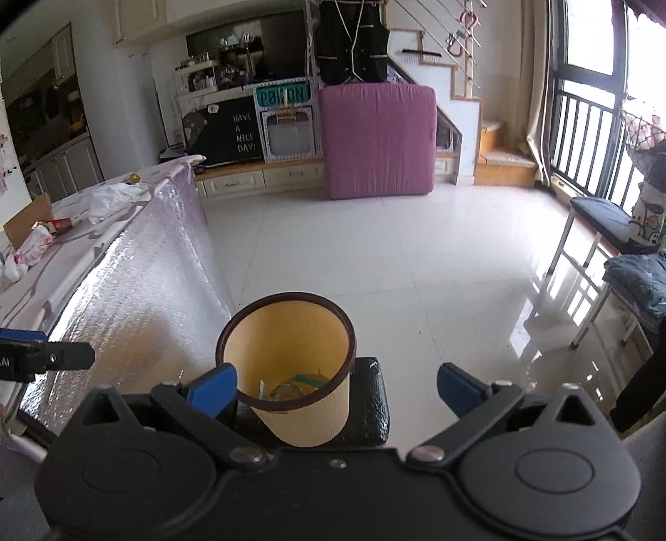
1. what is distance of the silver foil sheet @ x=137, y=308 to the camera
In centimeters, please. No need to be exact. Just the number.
42
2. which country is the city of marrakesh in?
marrakesh is in morocco.
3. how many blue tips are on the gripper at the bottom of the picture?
there are two blue tips on the gripper.
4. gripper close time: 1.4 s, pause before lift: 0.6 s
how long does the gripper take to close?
the gripper takes 1.4 s to close.
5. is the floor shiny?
yes, it's shiny
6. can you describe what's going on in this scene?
a black gripper with blue tips is in front of a round bin sitting on a black stool in a bright room. there's a table with a shiny silver covering on the left, and chairs near a glass door on the right. at the back are stairs, cabinets and a big purple padded block.
